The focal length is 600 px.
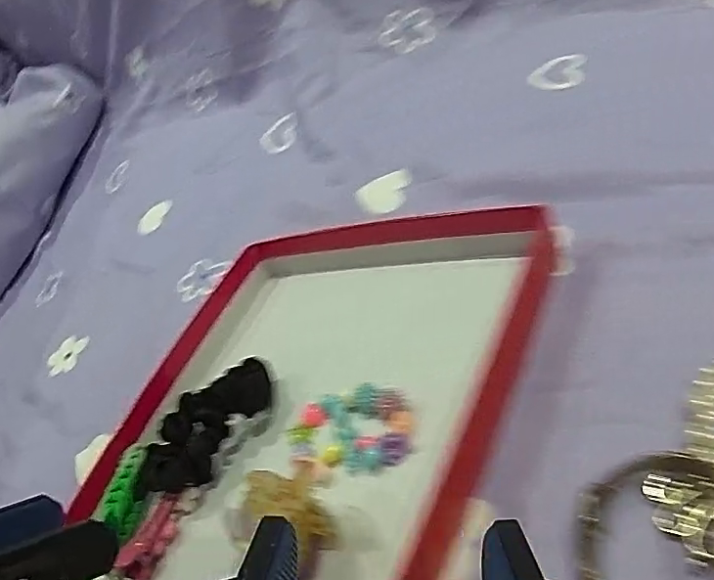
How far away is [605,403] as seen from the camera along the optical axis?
0.707 ft

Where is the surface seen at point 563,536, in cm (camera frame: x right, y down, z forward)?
(7.1, 8.3, 18.5)

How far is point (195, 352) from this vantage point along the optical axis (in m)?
0.36

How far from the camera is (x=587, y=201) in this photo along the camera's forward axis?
0.30 meters

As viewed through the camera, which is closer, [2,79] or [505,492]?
[505,492]

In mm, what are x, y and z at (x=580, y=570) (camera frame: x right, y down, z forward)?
(74, 91, 172)

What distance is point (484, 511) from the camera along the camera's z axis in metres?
0.21

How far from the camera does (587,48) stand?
0.37 metres

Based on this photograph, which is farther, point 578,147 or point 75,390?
point 75,390

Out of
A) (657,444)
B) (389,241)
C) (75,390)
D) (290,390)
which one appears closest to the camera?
(657,444)

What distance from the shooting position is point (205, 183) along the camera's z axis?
53.1 cm

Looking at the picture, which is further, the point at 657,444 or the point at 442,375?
the point at 442,375

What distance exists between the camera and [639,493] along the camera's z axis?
7.18 inches

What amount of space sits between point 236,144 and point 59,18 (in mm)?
394

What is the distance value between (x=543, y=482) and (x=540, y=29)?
33.7cm

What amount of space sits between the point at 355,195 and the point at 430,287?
0.428 feet

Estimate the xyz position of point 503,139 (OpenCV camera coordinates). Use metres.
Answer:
(0.091, -0.097, 0.366)

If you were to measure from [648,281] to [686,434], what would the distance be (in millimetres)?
81

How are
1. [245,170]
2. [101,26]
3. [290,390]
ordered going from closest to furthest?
[290,390] → [245,170] → [101,26]

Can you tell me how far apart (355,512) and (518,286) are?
115 mm

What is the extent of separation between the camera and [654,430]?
7.73 inches

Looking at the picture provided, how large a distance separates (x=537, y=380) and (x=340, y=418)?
0.302ft

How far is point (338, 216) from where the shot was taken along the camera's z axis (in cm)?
41.8
